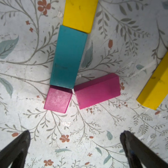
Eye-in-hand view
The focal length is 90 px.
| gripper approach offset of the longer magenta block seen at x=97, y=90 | 1.7 inches. |
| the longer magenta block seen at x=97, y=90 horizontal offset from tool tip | Right by 0.9 inches. |
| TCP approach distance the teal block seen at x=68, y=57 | 1.5 inches. |
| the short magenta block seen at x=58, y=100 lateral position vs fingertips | Left by 1.0 inches. |
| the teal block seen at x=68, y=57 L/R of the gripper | Left. |
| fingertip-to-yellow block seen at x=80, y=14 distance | 4.4 inches. |
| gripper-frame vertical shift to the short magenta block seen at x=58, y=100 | Up by 0.7 inches. |
